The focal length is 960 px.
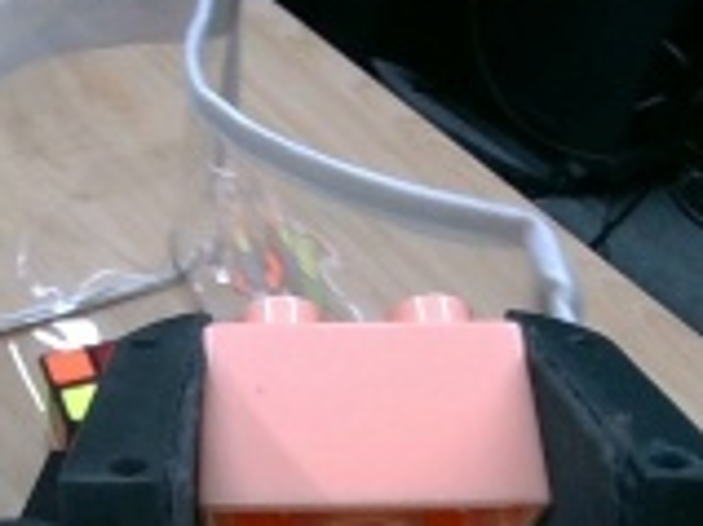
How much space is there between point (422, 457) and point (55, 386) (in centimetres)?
26.4

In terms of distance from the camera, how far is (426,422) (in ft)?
0.301

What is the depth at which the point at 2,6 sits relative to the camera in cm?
31.4

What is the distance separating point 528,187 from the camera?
1861 millimetres

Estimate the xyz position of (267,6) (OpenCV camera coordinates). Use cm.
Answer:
(-6.5, -19.2, 73.4)

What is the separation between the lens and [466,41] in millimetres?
1841

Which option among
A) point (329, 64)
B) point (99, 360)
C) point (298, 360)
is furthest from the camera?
point (329, 64)

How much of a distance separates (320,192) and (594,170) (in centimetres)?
169.7

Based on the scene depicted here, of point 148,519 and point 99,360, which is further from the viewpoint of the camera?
point 99,360

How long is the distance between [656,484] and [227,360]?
0.041m

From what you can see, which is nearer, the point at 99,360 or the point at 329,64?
the point at 99,360

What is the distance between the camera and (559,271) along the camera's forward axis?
7.59 inches

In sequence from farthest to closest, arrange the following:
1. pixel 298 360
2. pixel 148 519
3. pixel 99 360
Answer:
pixel 99 360, pixel 298 360, pixel 148 519

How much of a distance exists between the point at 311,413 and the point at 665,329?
0.469 meters

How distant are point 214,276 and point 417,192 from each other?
27.6cm

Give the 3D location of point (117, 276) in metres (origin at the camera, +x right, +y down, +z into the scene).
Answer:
(-0.114, 0.007, 0.461)

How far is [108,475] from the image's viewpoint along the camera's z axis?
68 millimetres

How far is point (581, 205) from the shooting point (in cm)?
185.1

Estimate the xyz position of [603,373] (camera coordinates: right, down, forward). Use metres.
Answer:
(0.023, 0.010, 0.089)

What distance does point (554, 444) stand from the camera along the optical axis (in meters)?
0.087

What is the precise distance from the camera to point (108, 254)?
47.4 centimetres

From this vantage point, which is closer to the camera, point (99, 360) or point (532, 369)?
point (532, 369)

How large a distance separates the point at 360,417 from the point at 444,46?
6.071 ft
